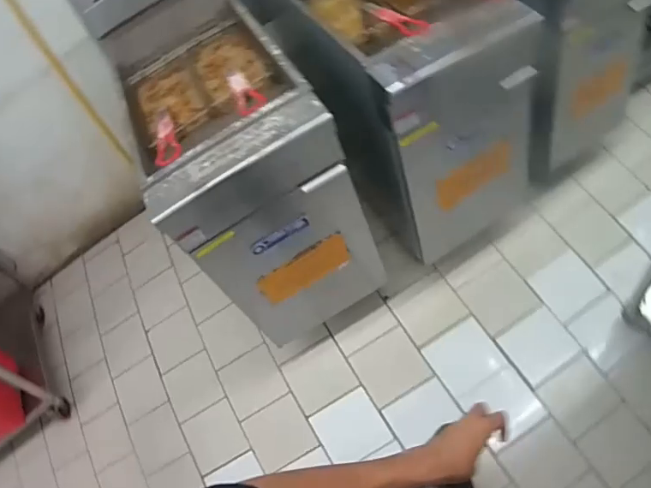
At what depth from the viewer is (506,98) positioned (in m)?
1.124

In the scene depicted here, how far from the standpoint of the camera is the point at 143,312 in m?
1.787

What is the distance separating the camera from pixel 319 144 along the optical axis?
1.009 m

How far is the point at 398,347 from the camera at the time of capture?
1499mm

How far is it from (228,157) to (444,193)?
0.578m

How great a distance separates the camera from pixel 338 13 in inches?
47.41

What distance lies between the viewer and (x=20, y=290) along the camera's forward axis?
169.8cm

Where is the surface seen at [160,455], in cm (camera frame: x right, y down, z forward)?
(-53.0, 64.7, 149.9)

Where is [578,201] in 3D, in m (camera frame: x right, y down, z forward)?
(0.796, -0.138, 1.535)

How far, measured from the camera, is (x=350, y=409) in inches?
56.75

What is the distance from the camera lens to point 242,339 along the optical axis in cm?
166.5

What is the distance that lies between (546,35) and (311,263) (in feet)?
2.472

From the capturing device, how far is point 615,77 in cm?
129.1

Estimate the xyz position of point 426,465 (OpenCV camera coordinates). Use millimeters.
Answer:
(106, 246, 540)
